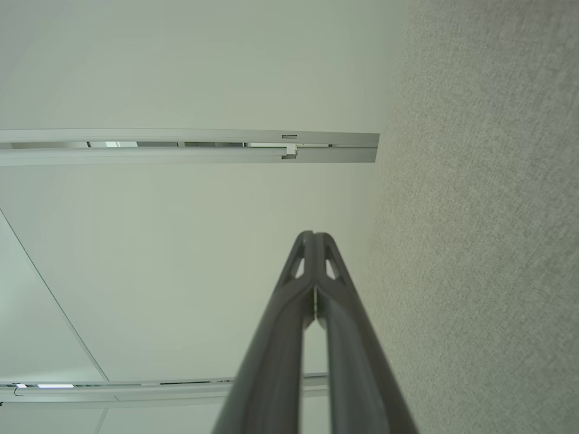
Quick one: depth of point <486, 284> (inches)? Tell me briefly. Answer: About 6.9 inches from the camera.
Which one is closer to the lens, point <174, 77> or point <113, 258>, in this image? Tell me briefly. Answer: point <174, 77>
Estimate how far point <486, 284> lies from point <15, 328> in the physical scene. (Unit: inches) Tell me briefly. Answer: Best guess: 46.5 inches.
